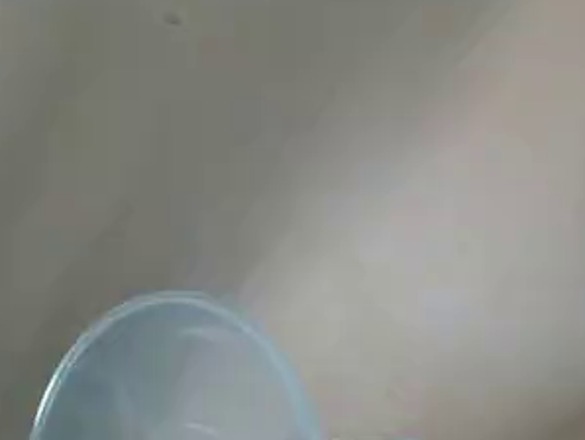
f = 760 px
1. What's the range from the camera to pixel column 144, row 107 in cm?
43.6 cm
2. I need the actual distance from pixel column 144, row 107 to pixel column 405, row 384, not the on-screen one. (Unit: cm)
29.0 cm
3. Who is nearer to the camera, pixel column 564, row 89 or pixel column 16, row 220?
Pixel column 16, row 220
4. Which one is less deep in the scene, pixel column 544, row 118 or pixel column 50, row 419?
Pixel column 50, row 419
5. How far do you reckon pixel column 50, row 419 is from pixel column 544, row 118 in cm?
41.9 cm
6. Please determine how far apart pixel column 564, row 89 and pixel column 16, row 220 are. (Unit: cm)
36.5 cm
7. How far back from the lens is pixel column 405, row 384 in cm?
57.7 cm
